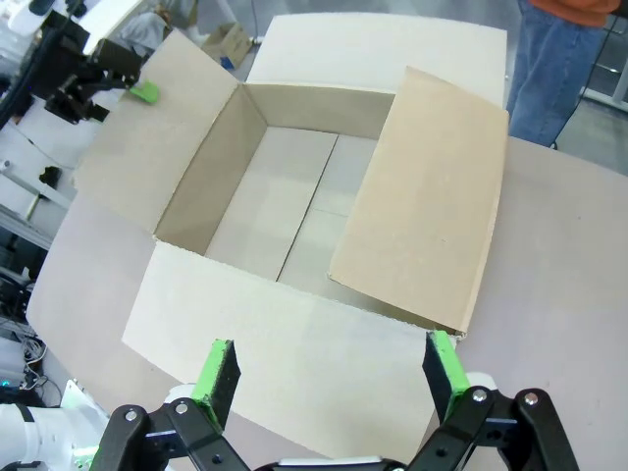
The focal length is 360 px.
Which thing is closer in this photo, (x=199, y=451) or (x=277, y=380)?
(x=199, y=451)

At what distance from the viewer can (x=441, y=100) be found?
0.315m

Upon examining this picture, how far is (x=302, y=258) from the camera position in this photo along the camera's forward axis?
437 millimetres

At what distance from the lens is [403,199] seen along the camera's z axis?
0.286m

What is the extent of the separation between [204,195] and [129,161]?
0.122 meters

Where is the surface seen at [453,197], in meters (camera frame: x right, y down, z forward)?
(0.120, -0.039, 0.288)

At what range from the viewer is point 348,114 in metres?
0.453

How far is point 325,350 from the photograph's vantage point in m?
0.293

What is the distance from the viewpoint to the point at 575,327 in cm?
31.7

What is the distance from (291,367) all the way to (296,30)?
437 mm

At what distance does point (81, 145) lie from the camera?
2.142 m

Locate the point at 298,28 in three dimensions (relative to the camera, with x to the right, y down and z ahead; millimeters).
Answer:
(-23, -306, 442)

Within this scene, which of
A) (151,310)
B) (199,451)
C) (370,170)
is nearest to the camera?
(199,451)

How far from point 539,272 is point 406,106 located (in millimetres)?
241

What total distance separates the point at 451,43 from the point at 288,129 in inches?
10.80

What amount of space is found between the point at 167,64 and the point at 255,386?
0.380 m

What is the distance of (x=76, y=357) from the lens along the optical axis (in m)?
0.492

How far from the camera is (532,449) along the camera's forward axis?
7.1cm

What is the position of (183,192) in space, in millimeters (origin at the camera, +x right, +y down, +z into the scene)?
(-164, -63, 417)

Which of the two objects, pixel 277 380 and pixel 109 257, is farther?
pixel 109 257

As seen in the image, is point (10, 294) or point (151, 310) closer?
point (151, 310)

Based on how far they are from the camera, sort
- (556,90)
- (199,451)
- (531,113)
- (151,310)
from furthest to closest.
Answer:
(531,113)
(556,90)
(151,310)
(199,451)

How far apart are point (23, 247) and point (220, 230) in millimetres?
1868
